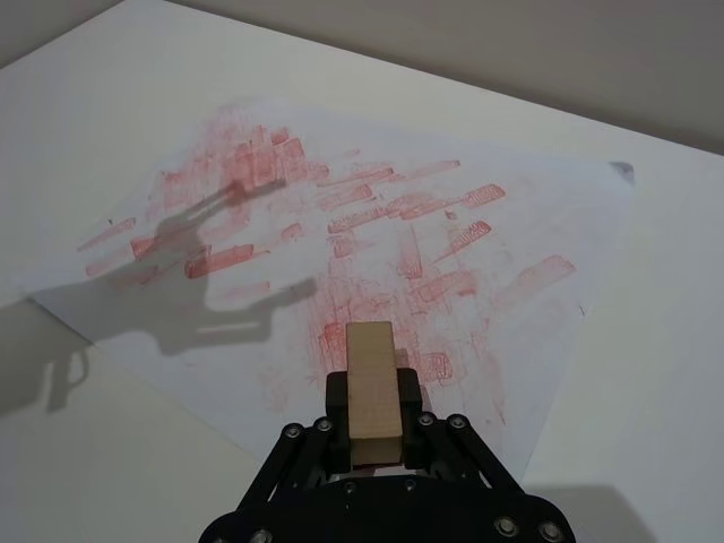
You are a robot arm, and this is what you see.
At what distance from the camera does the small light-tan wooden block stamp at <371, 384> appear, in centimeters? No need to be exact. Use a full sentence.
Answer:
The camera is separated from the small light-tan wooden block stamp at <371, 384> by 16 centimeters.
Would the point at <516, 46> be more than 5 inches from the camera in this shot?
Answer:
Yes.
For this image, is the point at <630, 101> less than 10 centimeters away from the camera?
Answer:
No.
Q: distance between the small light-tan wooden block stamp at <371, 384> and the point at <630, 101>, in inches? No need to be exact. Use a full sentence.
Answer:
Going straight from the small light-tan wooden block stamp at <371, 384> to the point at <630, 101> covers 8 inches.
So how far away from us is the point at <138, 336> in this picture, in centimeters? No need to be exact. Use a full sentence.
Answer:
The camera is separated from the point at <138, 336> by 23 centimeters.
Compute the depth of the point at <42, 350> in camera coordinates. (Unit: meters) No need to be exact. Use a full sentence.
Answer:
From where the picture was taken, the point at <42, 350> is about 0.24 meters away.
